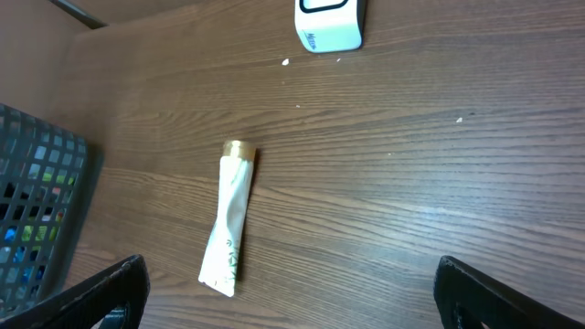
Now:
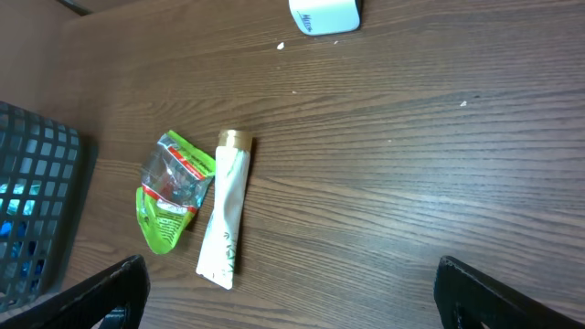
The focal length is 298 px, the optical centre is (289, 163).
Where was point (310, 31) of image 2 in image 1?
[314, 49]
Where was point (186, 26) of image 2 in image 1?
[195, 42]
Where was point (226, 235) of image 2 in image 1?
[228, 242]
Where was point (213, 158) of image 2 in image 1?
[217, 168]
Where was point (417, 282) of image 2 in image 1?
[415, 291]
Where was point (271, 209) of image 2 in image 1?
[273, 218]
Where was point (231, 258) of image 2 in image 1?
[233, 265]
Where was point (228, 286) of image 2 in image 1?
[230, 294]
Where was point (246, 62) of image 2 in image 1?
[252, 77]
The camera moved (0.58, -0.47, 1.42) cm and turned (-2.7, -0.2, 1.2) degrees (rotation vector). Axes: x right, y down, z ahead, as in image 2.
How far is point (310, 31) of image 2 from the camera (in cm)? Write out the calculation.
Match in image 1: (314, 49)
Lens distortion: small
Without the rotation = (314, 49) rotated by (2.7, 0.2, -1.2) degrees = (313, 32)
Shift in x = 313 − 310 = 3 px, too small to triangulate
Depth by eye ≈ 42.5 cm
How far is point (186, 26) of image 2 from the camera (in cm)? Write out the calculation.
Match in image 1: (195, 42)
Lens distortion: small
Without the rotation = (195, 42) rotated by (2.7, 0.2, -1.2) degrees = (192, 28)
Shift in x = 192 − 186 = 6 px, too small to triangulate
Depth by eye ≈ 57.8 cm
